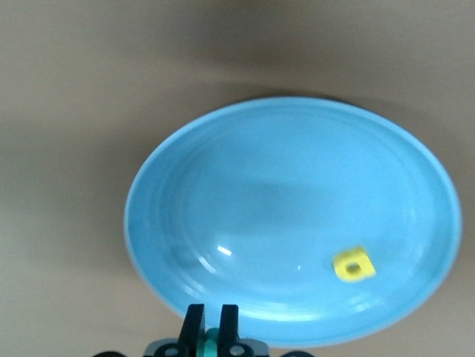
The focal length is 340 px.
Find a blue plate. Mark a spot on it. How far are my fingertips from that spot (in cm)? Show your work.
Where the fingertips would meet: at (212, 324), depth ≈ 16.4 cm
Blue plate: at (302, 212), depth ≈ 21.7 cm
Ahead = object depth − fingertip depth = 21.7 − 16.4 = 5.3 cm
Right of the fingertips ≈ 5.4 cm
Down from the fingertips ≈ -5.1 cm
Total distance = √(ahead² + right² + down²) = √(5.3² + 5.4² + (-5.1)²) = 9.1 cm
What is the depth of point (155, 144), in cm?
20.6
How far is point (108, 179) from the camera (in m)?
0.224
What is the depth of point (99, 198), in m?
0.234
